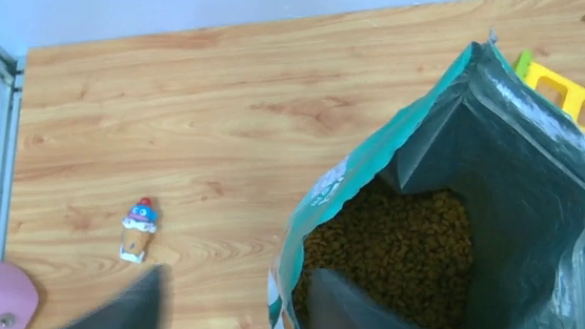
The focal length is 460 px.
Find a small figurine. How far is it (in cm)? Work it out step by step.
Position in the image: (141, 218)
Edges: (135, 262), (141, 198)
Span in pixels = √((141 - 135)² + (262 - 198)²) = 64 px
Real span ≈ 7.8 cm
Depth = focal length × real span / span in pixels = 460 × 7.8 / 64 = 56.1 cm
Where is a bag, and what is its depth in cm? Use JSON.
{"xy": [531, 288], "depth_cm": 20.2}
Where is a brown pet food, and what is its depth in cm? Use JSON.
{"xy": [395, 241], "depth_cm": 32.9}
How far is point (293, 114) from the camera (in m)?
0.590
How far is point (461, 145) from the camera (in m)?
0.228
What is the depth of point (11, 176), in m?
0.637
